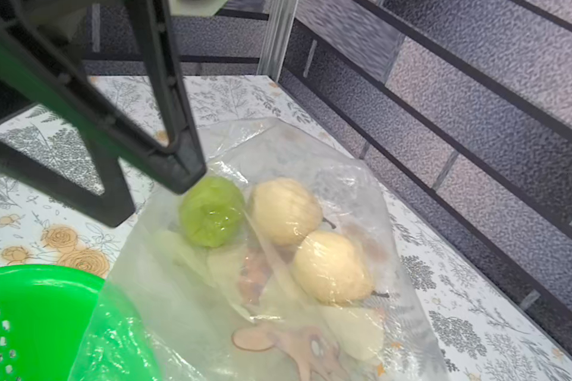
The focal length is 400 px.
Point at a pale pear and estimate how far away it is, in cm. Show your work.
Location: (286, 211)
Opposite edges: (261, 183), (304, 237)
Size in pixels = √((304 − 261)² + (237 − 183)²) = 69 px
Physical size ≈ 7.7 cm
Distance = focal length × physical size / size in pixels = 400 × 7.7 / 69 = 44.6 cm
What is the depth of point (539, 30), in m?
0.51
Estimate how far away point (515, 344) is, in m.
0.50
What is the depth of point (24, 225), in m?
0.39
